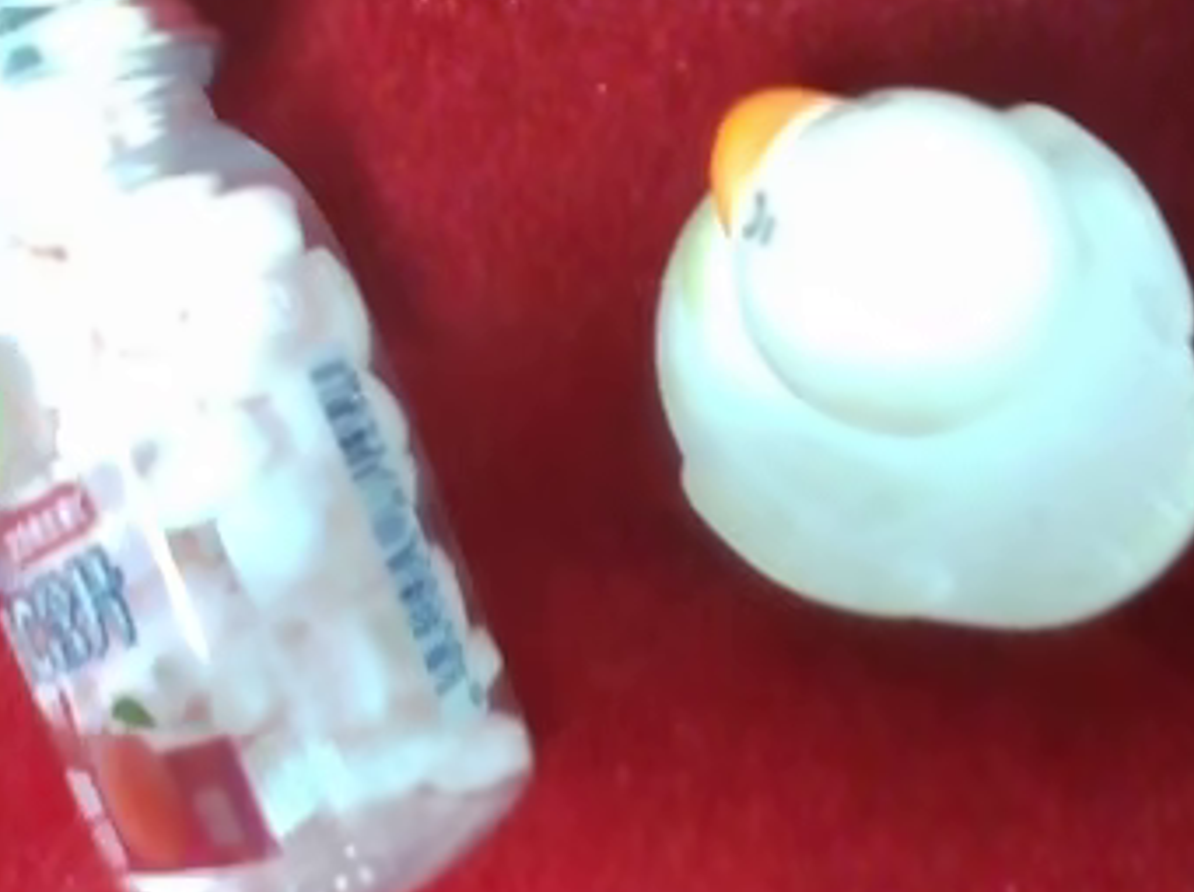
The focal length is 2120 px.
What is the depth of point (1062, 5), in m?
0.200
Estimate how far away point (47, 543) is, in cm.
17.6
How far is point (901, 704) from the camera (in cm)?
20.8
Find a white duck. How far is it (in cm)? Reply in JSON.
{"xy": [940, 362], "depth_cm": 16.6}
